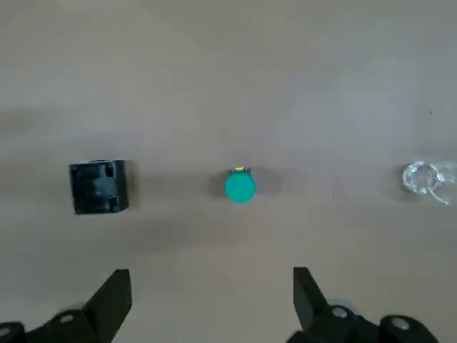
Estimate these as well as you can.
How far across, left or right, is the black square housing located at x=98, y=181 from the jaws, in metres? That's 0.184 metres left.
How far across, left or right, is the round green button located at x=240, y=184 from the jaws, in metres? That's 0.021 metres right.
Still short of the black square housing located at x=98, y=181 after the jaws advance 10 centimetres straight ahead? yes
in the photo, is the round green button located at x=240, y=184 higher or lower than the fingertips The round green button located at x=240, y=184 is higher in the photo.
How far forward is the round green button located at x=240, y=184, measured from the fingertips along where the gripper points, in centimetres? Approx. 18.7 centimetres.
